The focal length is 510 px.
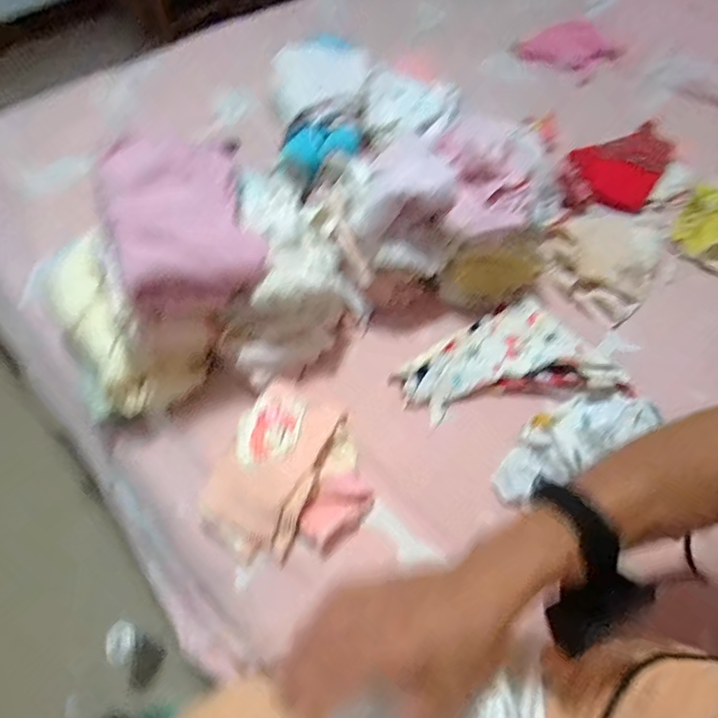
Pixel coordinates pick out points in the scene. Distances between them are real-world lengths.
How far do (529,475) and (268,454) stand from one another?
275mm

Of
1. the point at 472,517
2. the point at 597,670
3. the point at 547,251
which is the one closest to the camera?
the point at 597,670

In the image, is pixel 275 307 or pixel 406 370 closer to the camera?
pixel 275 307

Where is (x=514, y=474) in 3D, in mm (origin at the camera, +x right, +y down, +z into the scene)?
(162, 120, 525)

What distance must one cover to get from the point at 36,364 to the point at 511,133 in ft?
2.699

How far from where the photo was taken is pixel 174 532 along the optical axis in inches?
23.25

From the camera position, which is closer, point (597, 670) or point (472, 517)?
point (597, 670)

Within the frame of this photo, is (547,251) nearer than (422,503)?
No

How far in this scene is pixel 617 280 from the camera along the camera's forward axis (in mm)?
660

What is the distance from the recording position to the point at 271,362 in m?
0.598

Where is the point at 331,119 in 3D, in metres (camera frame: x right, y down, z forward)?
(-0.041, -0.354, 0.748)

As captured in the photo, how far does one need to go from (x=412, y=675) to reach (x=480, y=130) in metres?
0.732

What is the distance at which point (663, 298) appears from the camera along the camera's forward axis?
0.698 m

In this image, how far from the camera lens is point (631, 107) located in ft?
3.295

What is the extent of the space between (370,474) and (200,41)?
4.358 feet

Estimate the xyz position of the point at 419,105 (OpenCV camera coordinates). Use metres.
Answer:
(0.093, -0.392, 0.782)

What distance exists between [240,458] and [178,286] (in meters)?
0.194

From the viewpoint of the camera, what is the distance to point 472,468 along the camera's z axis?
555 millimetres

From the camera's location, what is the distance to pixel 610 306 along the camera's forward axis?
65.4 cm

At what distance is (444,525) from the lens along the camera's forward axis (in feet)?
1.700

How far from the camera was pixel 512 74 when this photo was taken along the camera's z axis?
1.140 m

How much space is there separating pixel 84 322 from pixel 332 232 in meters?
0.328

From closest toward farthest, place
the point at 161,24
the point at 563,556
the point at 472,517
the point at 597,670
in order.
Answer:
the point at 563,556 → the point at 597,670 → the point at 472,517 → the point at 161,24
